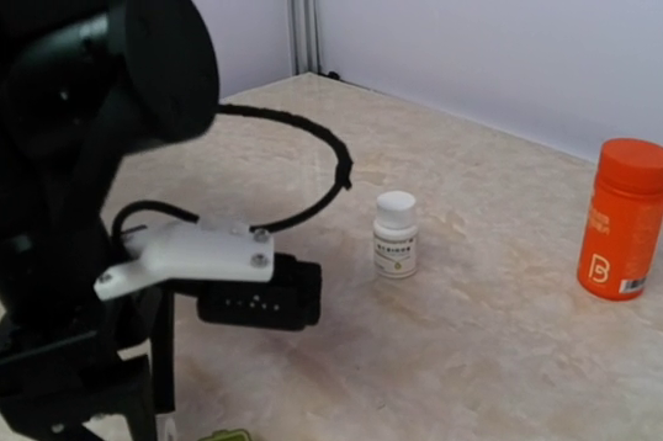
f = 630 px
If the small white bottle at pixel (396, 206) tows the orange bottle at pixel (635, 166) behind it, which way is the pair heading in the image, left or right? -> left
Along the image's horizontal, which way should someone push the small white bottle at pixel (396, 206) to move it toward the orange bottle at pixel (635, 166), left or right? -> right
